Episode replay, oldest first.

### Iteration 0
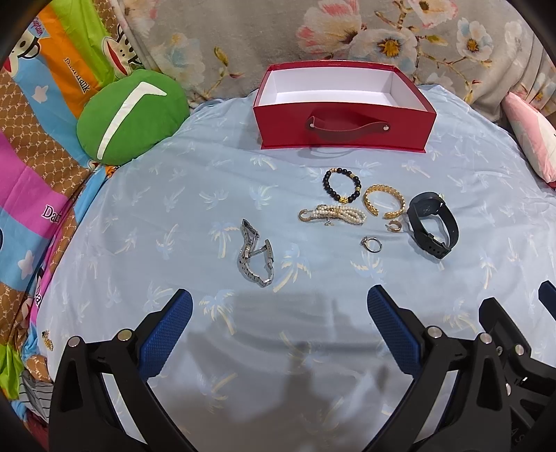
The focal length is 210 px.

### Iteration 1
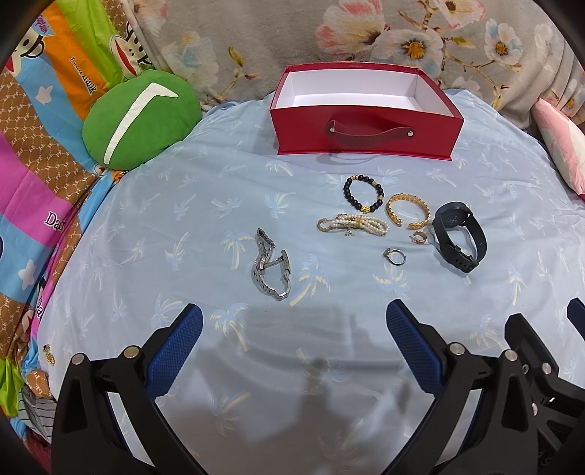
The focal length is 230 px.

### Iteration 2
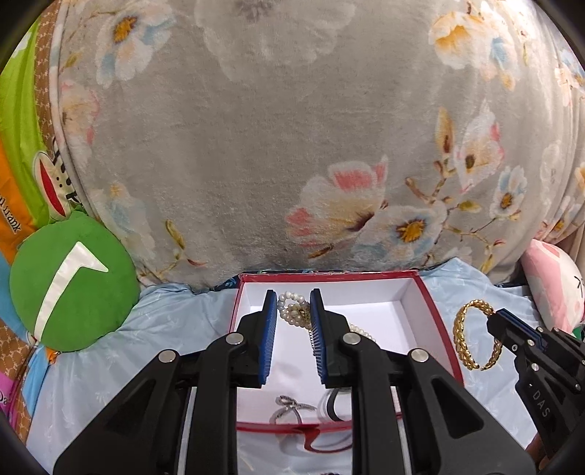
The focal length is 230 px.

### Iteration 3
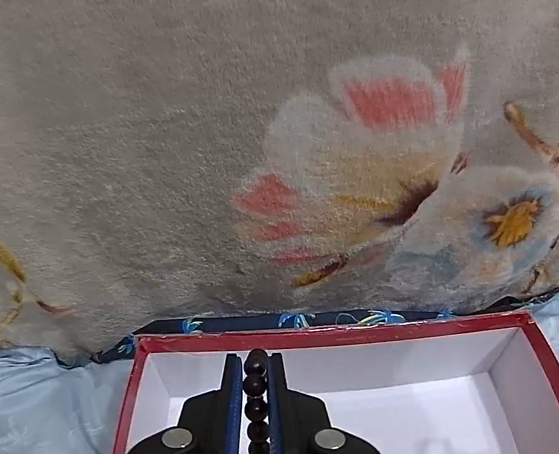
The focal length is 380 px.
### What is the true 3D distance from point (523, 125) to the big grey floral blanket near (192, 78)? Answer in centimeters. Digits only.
25.6

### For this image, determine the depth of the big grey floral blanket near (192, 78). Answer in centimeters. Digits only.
21.8

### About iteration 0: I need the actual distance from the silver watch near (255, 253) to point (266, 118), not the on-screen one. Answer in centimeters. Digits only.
23.1

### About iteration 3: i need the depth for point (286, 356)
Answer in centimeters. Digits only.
28.1

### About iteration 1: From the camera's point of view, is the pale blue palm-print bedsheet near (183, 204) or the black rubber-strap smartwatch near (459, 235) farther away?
pale blue palm-print bedsheet

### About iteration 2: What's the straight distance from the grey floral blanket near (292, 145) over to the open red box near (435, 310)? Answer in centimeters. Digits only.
35.1

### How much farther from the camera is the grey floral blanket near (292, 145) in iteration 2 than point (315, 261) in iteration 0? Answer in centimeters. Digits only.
7.8

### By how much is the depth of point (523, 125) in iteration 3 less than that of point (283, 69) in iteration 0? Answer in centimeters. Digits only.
17.8

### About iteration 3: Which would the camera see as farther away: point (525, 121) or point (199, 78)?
point (525, 121)

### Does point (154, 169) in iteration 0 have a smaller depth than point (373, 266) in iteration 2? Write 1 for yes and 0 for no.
1

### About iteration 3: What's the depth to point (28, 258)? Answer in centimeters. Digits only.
28.8

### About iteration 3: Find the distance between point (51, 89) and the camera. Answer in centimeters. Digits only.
20.8

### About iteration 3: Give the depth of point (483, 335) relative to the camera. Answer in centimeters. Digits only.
28.6

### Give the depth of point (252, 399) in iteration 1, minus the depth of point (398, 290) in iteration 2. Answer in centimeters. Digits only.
-25.0

